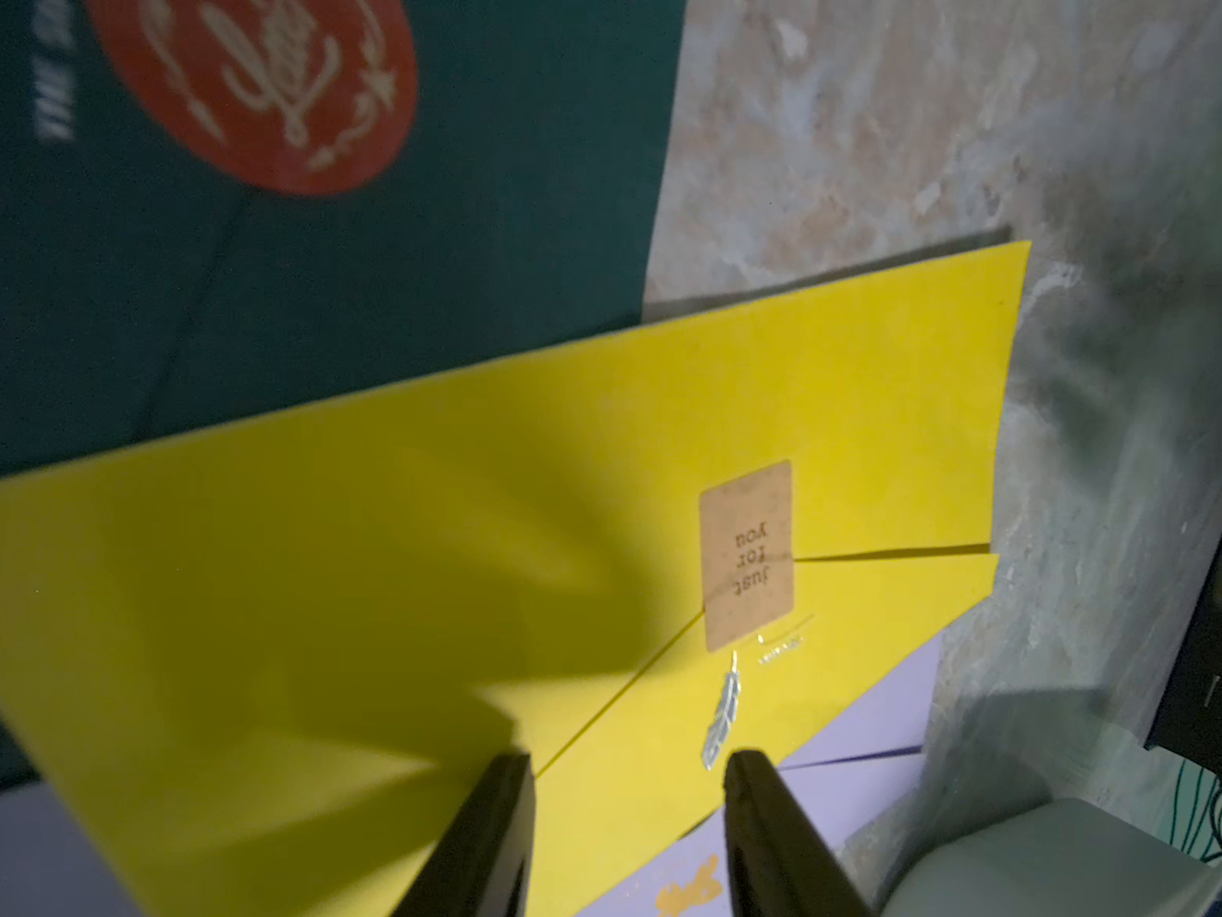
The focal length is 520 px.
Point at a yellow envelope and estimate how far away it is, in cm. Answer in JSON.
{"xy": [260, 620], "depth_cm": 7.9}
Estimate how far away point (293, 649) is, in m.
0.08
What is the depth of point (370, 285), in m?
0.07
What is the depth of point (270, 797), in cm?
8.6
